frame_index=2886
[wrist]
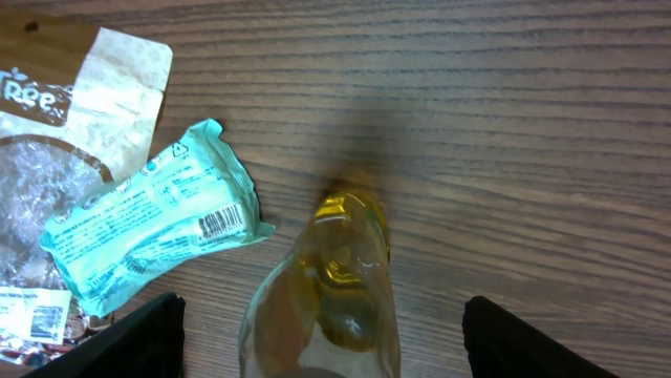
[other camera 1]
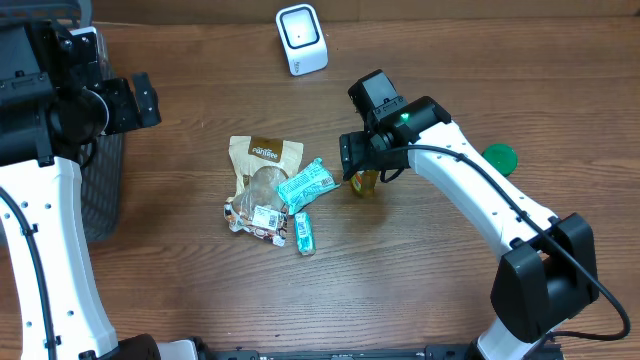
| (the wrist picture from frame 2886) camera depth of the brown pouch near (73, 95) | 7.6 inches |
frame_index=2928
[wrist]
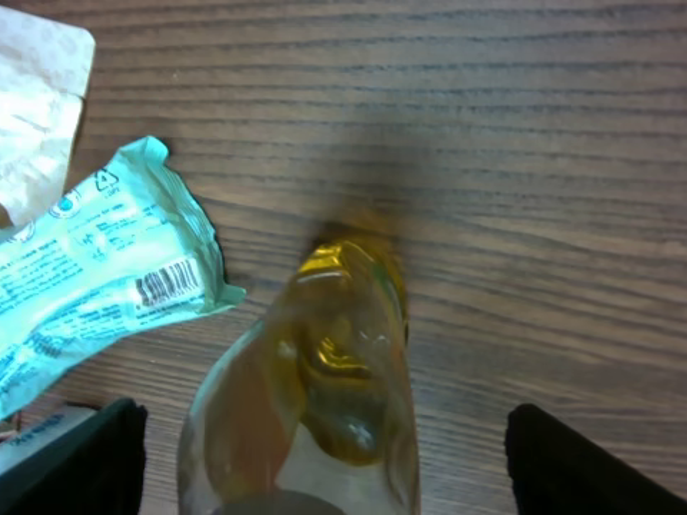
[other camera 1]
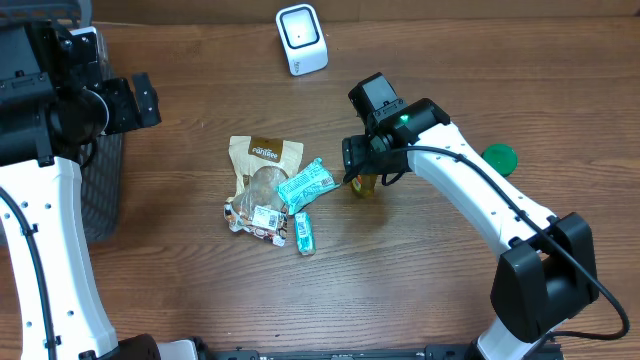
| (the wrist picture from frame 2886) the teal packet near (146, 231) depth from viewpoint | 7.6 inches |
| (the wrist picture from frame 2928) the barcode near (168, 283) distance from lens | 7.4 inches |
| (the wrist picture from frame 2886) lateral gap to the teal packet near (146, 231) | 4.2 inches to the left |
